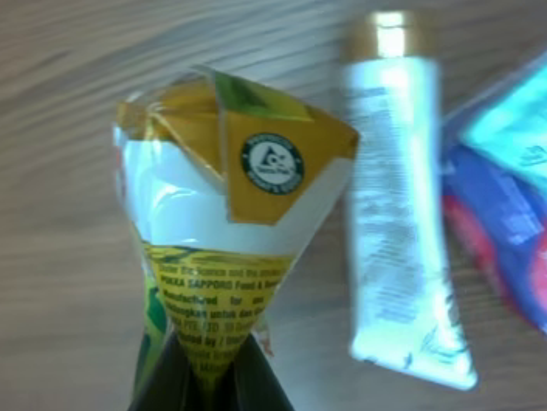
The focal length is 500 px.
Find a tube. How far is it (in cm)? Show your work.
Location: (409, 340)
Opposite edges: (370, 16), (415, 373)
Span in pixels = sqrt((415 - 370)^2 + (373 - 16)^2) = 360 px
True span: about 20.3 cm
Depth = focal length * true span / span in pixels = 500 * 20.3 / 360 = 28.2 cm
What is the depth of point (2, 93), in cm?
34.8
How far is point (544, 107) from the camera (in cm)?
23.4
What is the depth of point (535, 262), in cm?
24.8
